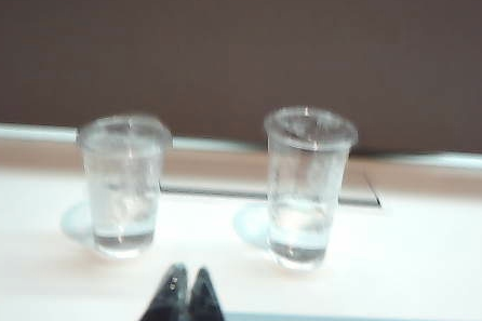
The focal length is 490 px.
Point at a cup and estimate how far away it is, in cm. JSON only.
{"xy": [311, 141], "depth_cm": 47.5}
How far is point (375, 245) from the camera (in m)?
0.566
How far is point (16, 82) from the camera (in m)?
0.737
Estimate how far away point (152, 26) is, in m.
0.706
